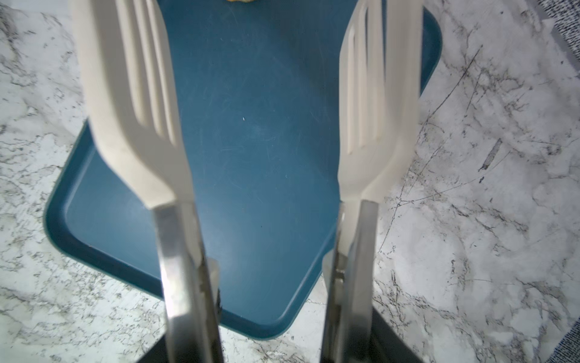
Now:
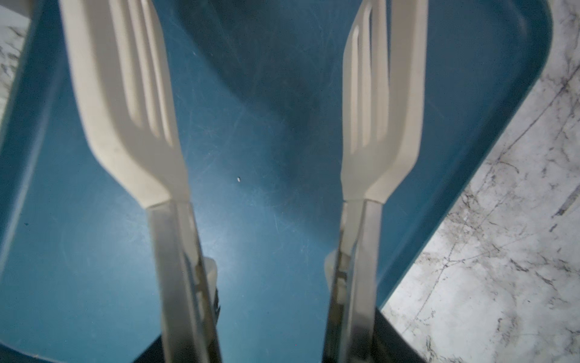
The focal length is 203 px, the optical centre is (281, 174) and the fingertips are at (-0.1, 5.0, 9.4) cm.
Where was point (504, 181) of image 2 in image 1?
[434, 138]
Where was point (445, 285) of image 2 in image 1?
[400, 222]
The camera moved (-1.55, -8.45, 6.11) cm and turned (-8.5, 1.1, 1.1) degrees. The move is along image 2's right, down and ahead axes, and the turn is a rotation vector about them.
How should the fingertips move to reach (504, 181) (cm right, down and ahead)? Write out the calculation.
In image 1: (434, 138)
Lens distortion: small
Corrected for the turn = (434, 138) rotated by (8.5, -1.1, -1.1) degrees = (433, 104)
Parallax in y = 104 - 181 = -77 px
Pixels from centre = 104 - 174 = -70 px
Depth = (focal length · move down - pixels from centre · move ahead) / parallax = (203 · (-8.45) - (-70) · 6.11) / (-77) = (-1715.35 - (-427.7)) / (-77) = -1287.65 / (-77) = 16.7 cm
Right of the camera = (x - centre x) · depth / focal length = (504 - 281) · 16.7 / 203 = 18.3 cm
Down from the camera = (y - centre y) · depth / focal length = (181 - 174) · 16.7 / 203 = 0.6 cm
Offset = (right, down, depth) - fingertips = (18.3, 0.6, 16.7) - (-0.1, 5.0, 9.4) = (18.4, -4.4, 7.3) cm
Would the fingertips close on that exact spot? no
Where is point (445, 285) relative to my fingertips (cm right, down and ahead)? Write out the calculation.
In image 1: (400, 222)
Lens distortion: small
Corrected for the turn = (400, 222) rotated by (8.5, -1.1, -1.1) degrees = (393, 189)
Parallax in y = 189 - 285 = -96 px
Pixels from centre = 189 - 174 = 15 px
Depth = (focal length · move down - pixels from centre · move ahead) / parallax = (203 · (-8.45) - 15 · 6.11) / (-96) = (-1715.35 - 91.65) / (-96) = -1807 / (-96) = 18.8 cm
Right of the camera ≈ 15.2 cm
Down from the camera ≈ 9.6 cm
Offset = (right, down, depth) - fingertips = (15.2, 9.6, 18.8) - (-0.1, 5.0, 9.4) = (15.3, 4.6, 9.4) cm
Would the fingertips close on that exact spot? no
